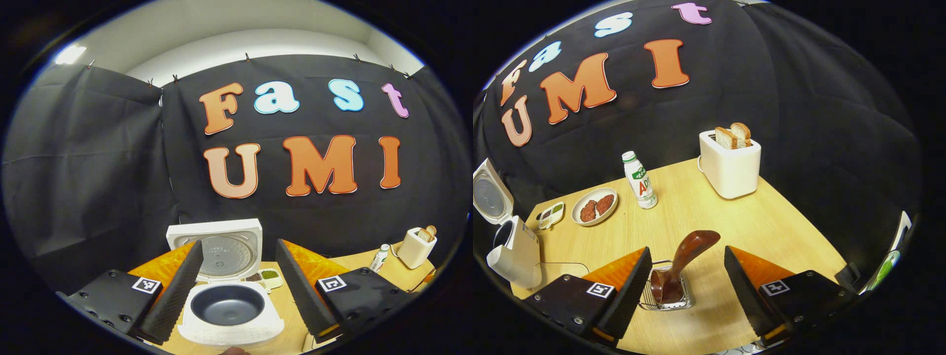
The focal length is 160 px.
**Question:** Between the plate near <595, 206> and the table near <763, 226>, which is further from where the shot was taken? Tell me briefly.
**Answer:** Probably the plate.

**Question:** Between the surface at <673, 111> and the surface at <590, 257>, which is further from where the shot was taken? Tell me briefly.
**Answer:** Probably the surface at <673, 111>.

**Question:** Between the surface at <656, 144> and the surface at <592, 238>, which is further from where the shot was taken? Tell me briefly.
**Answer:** Probably the surface at <656, 144>.

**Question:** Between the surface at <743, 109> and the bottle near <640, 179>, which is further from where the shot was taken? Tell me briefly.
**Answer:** Probably the surface at <743, 109>.

